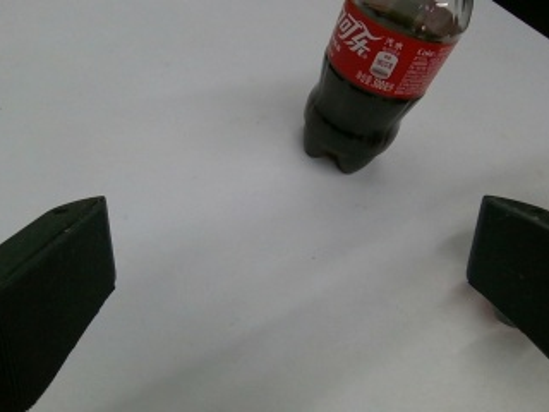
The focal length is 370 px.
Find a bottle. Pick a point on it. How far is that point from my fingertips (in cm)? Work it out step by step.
Where the fingertips would meet: at (299, 212), depth ≈ 11.2 cm
Bottle: at (395, 36), depth ≈ 17.2 cm
Forward = object depth - fingertip depth = 17.2 - 11.2 = 6.0 cm
Right of the fingertips ≈ 5.0 cm
Down from the fingertips ≈ -8.1 cm
Total distance = √(forward² + right² + down²) = √(6.0² + 5.0² + (-8.1)²) = 11.3 cm
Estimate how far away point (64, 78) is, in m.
0.248
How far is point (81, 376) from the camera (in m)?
0.150
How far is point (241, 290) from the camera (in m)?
0.187
